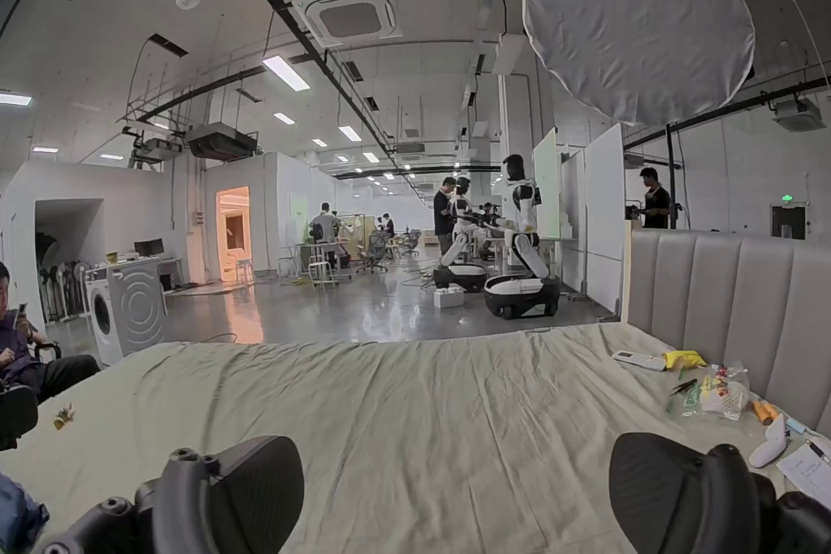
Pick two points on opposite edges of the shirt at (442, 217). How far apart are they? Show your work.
Real span ≈ 64.7 cm
Edges: (441, 191), (444, 234)
Span in the image = √((444 - 441)² + (234 - 191)²) = 43 px
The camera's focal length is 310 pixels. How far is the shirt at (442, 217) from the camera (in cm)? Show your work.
Distance from the camera = focal length · real span / span in the image = 310 · 64.7 / 43 = 466.4 cm
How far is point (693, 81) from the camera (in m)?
0.691
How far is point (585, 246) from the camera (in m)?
3.392
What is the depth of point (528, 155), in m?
5.632
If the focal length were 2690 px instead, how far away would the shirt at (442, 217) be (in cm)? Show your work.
Distance from the camera = focal length · real span / span in the image = 2690 · 64.7 / 43 = 4047.5 cm
